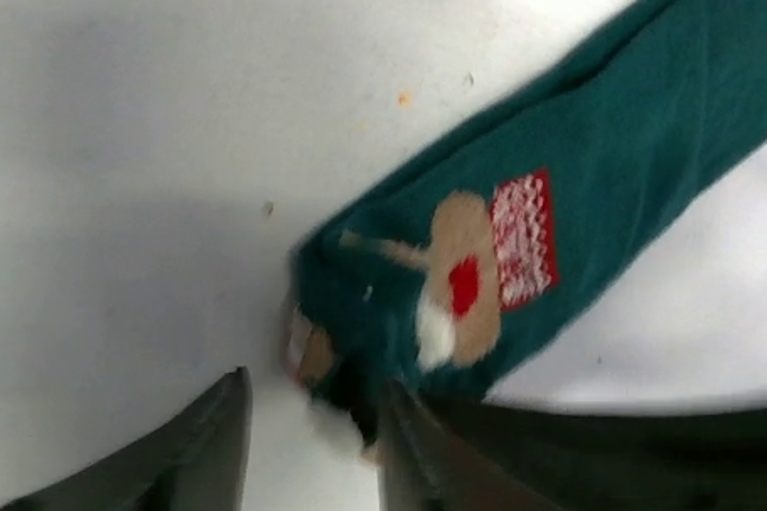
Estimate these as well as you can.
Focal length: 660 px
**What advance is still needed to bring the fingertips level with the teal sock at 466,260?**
0.044 m.

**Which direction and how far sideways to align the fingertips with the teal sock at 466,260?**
Right: 0.040 m.

